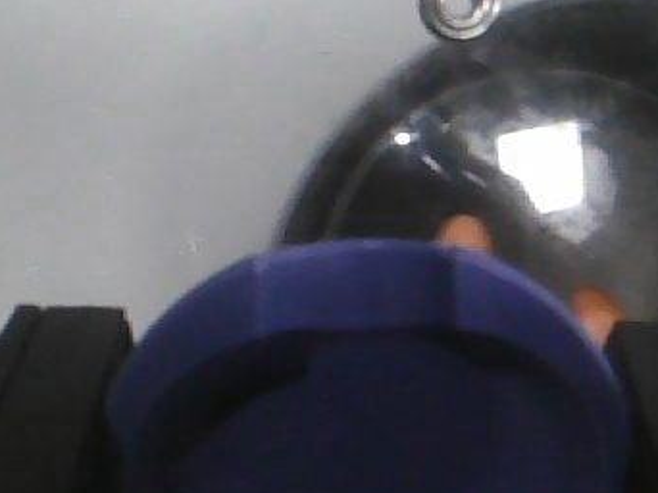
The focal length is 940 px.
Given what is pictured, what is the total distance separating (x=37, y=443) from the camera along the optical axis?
0.091 m

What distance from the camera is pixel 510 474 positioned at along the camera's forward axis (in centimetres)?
10.5

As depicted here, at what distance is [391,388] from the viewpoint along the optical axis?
10.2 cm

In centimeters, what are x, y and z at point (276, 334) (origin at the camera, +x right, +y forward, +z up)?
(-0.5, 9.5, -0.9)

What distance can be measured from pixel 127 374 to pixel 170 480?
0.66 inches

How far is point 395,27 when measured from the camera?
0.318 meters

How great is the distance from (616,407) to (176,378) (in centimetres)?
4.5

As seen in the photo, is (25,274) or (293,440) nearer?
(293,440)

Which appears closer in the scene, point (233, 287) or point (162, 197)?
point (233, 287)

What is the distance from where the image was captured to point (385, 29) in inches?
12.51

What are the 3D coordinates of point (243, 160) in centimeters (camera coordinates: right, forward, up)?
(-2.9, 32.3, 2.9)

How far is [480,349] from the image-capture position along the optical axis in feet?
0.324

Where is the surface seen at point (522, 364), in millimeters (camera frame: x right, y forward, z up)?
(20, 99, -12)

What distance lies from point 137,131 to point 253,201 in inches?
1.80

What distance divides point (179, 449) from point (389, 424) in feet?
0.074

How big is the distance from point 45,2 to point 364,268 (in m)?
0.254

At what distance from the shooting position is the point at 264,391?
0.101 metres

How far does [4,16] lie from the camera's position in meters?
0.316

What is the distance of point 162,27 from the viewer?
0.318 meters

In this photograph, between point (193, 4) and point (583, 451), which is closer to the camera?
point (583, 451)

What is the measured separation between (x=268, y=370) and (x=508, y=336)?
0.025 metres
